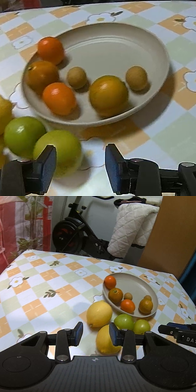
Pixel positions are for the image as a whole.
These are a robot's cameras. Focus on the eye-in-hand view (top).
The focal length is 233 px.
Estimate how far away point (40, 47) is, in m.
0.328
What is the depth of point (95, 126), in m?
0.261
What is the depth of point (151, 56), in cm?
30.5
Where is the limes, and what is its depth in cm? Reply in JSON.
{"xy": [26, 136], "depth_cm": 22.8}
